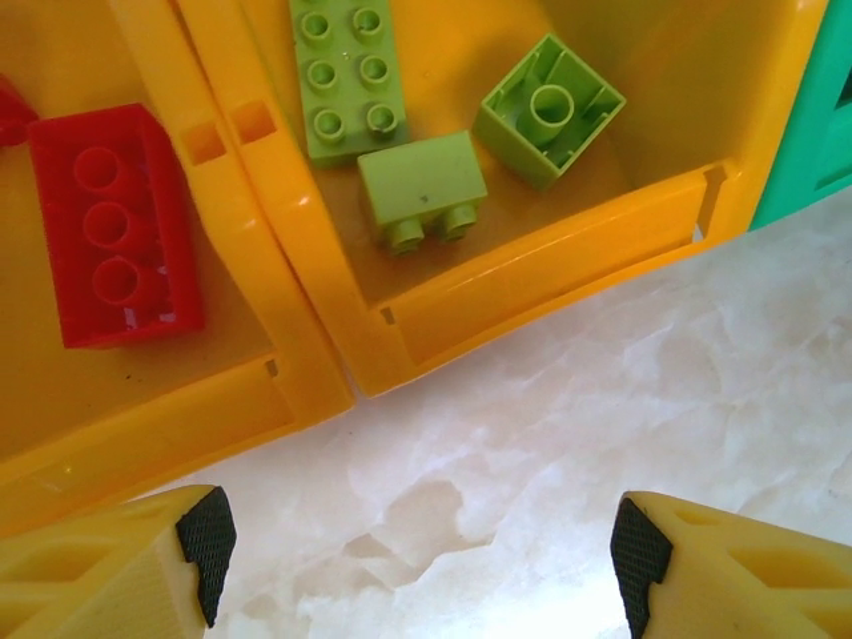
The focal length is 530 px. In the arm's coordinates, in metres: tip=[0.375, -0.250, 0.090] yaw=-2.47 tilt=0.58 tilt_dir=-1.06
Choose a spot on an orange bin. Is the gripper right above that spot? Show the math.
Orange bin: pixel (135, 426)
Spot straight below the gripper: (396, 458)
Gap right in the picture ≈ -0.063 m
Gap up in the picture ≈ 0.013 m
Picture right, in the arm's axes = (cos(yaw), sin(yaw)) = (cos(-2.47), sin(-2.47)) = (-0.783, -0.622)
Picture up, in the arm's axes = (-sin(yaw), cos(yaw)) = (0.622, -0.783)
Move = gap right * picture right + gap up * picture up = -0.063 * (-0.783, -0.622) + 0.013 * (0.622, -0.783) = (0.057, 0.029) m
Target = tip + move = (0.375, -0.250) + (0.057, 0.029) = (0.432, -0.221) m
Distance to move = sqrt(0.057^2 + 0.029^2) = 0.064 m
Lined up (within 0.02 m)? 0.064 >= 0.02, so no
